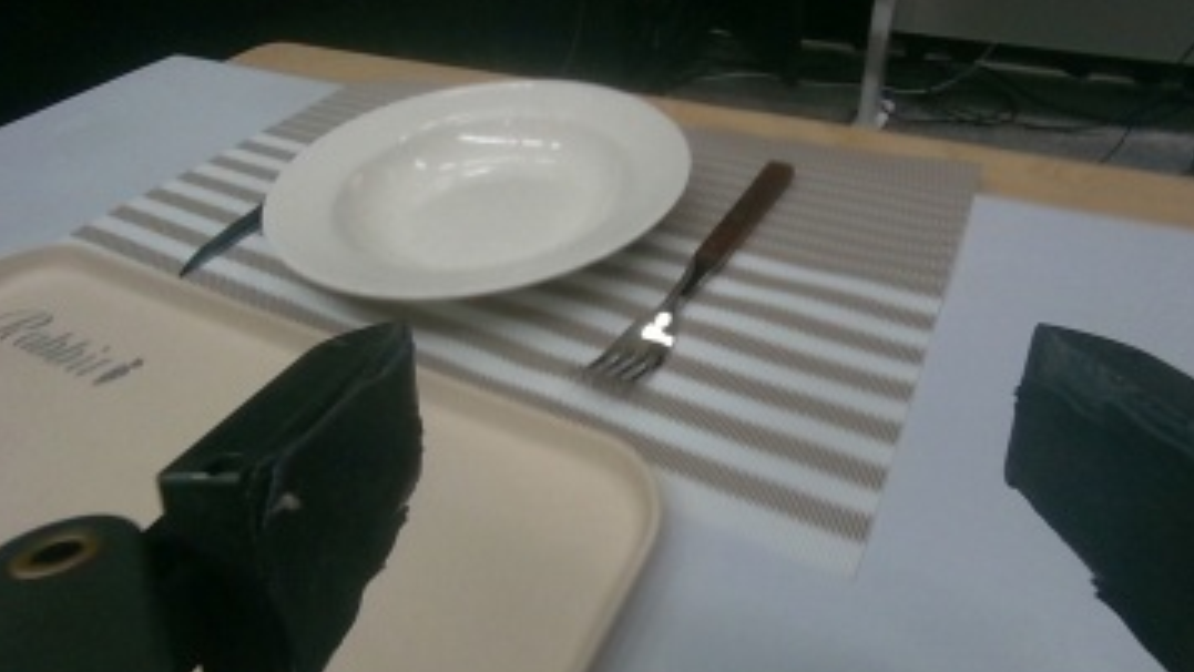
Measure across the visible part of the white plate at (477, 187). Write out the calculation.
Real size ≈ 20.6 cm
Edge pixels: (268, 231), (685, 147)
Size in the image = √((685 - 268)² + (231 - 147)²) = 425 px
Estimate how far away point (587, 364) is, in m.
0.305
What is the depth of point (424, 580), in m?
0.232
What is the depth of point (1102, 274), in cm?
33.2
